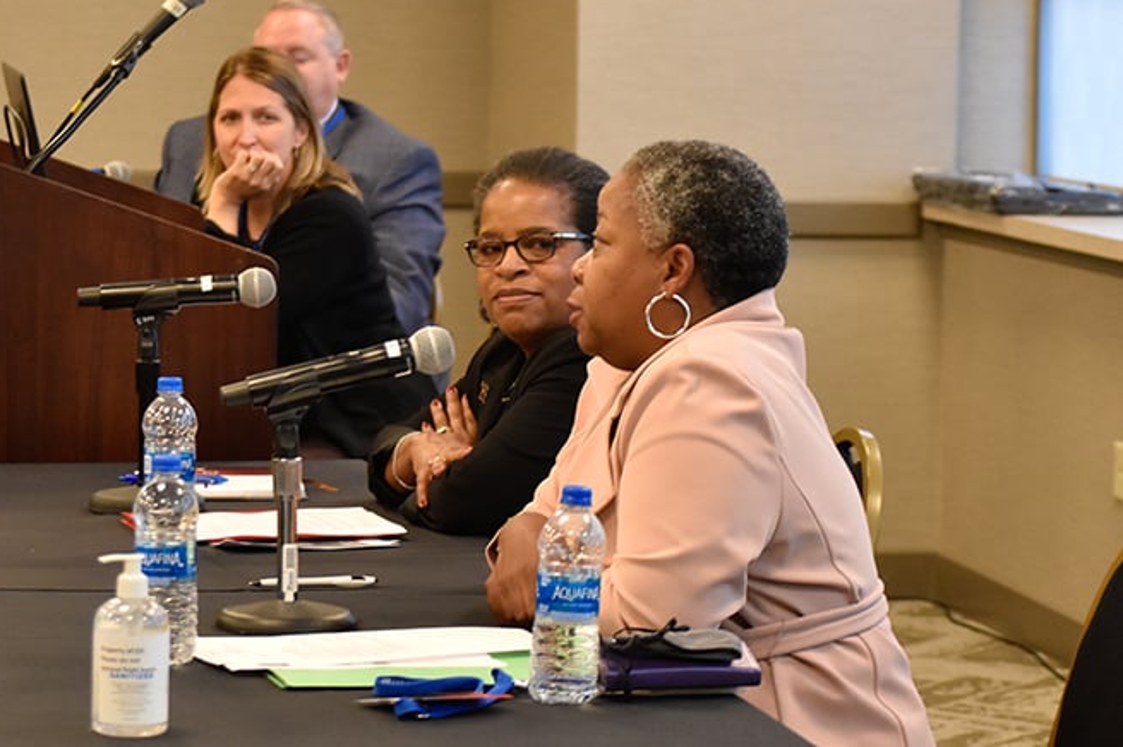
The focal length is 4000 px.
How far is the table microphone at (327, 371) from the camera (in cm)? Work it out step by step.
Edges: (223, 402), (454, 345)
True size across the view ≈ 26.4 cm
Size in pixels = sqrt((454 - 223)^2 + (402 - 345)^2) = 238 px
Distance = focal length * true size / size in pixels = 4000 * 26.4 / 238 = 443.7 cm
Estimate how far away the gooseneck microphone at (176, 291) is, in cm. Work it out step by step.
Edges: (77, 292), (277, 287)
True size across the view ≈ 28.7 cm
Size in pixels = sqrt((277 - 77)^2 + (292 - 287)^2) = 200 px
Distance = focal length * true size / size in pixels = 4000 * 28.7 / 200 = 574.0 cm
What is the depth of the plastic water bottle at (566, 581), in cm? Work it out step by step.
Edges: (573, 484), (562, 703)
True size across the view ≈ 22.0 cm
Size in pixels = sqrt((573 - 562)^2 + (703 - 484)^2) = 219 px
Distance = focal length * true size / size in pixels = 4000 * 22.0 / 219 = 401.8 cm
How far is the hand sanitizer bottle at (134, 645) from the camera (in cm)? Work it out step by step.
Edges: (129, 553), (129, 738)
True size across the view ≈ 17.2 cm
Size in pixels = 738 - 553 = 185 px
Distance = focal length * true size / size in pixels = 4000 * 17.2 / 185 = 371.9 cm
